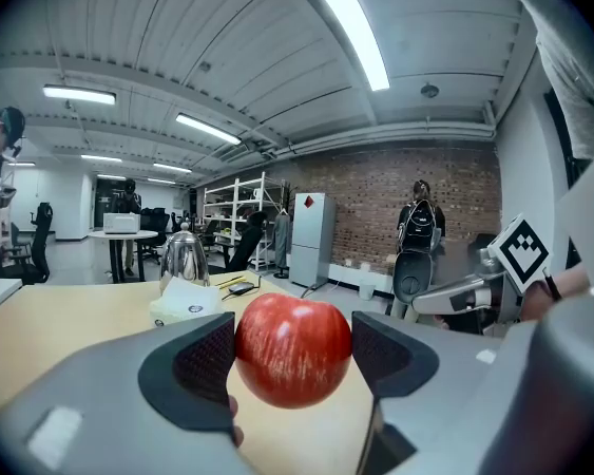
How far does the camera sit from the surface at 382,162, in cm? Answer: Looks like 229.7 centimetres.
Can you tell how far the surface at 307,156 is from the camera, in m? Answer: Estimated at 3.093 metres.
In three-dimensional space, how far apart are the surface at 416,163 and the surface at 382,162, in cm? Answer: About 53.4 centimetres.
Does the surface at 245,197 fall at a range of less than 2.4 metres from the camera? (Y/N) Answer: N
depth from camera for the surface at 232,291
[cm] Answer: 50.3 centimetres, roughly.
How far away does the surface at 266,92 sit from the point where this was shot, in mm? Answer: The surface at 266,92 sits about 1767 millimetres away.
